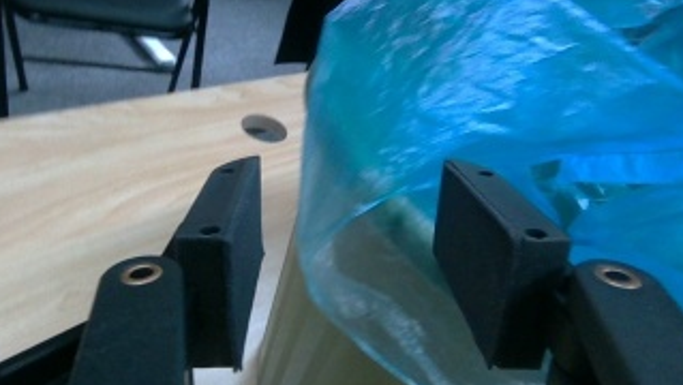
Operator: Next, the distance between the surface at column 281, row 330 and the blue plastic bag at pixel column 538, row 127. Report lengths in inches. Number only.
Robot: 5.8
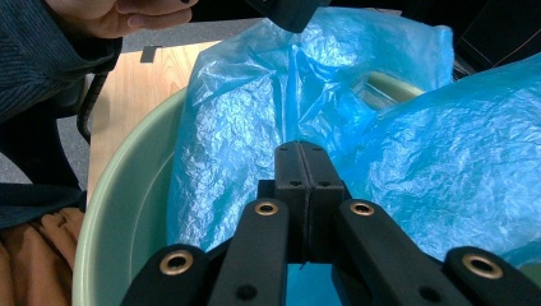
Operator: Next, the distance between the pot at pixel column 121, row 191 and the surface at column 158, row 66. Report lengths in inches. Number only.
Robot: 15.2
